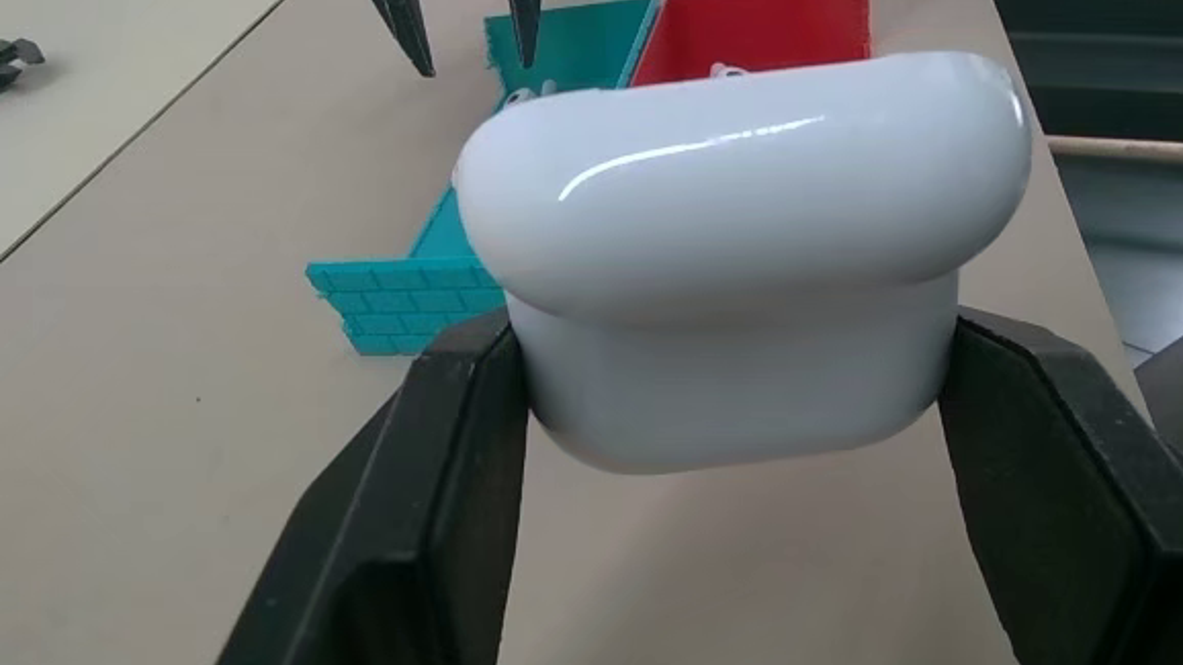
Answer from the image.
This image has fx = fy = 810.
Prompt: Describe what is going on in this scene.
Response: A black gripper is holding a shiny white rounded case above a beige tabletop. Behind it are a teal container with a brick pattern and a red container, with small white items partly visible inside. The tips of another dark tool show at the top edge.

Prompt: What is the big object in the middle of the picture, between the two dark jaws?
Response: A glossy, rounded white case

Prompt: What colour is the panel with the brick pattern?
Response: Teal blue

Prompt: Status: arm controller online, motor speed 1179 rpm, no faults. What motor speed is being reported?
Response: 1179 rpm

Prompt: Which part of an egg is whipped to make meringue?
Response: The egg white

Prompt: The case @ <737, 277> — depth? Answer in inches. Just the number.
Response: 2.8

